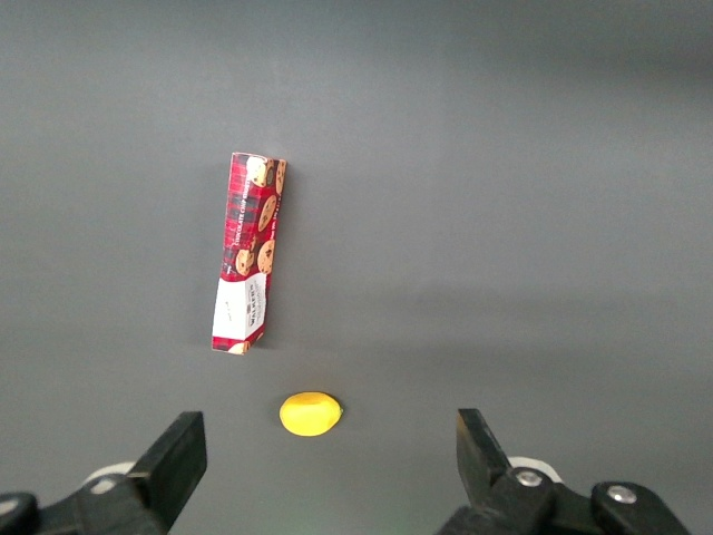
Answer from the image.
### Depth-wise, which is further back, the red patterned cookie box or the spot at 446,365?
spot at 446,365

### Estimate the true distance between the spot at 332,108 and the spot at 633,294. Give it in inches.
18.5

### Depth to the spot at 617,110, please. Give it in inches.
21.2

### If I drew a straight line from the yellow lemon-like fruit at 310,414 to the spot at 50,192, how long would it be (inches)?
17.3

